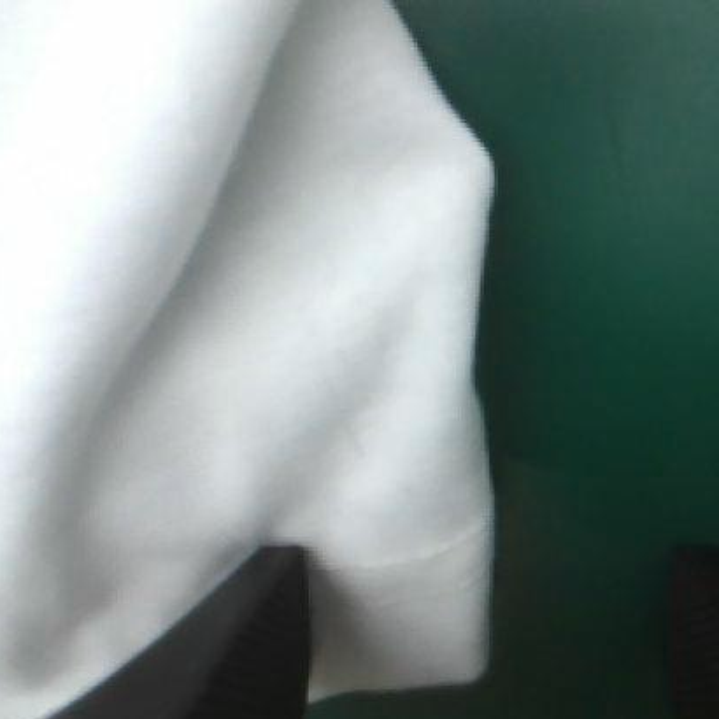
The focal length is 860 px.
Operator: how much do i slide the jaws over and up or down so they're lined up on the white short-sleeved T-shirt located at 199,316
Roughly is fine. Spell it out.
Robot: Left by four centimetres, up by four centimetres
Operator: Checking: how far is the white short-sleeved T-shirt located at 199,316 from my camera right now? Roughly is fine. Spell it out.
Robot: Eleven centimetres
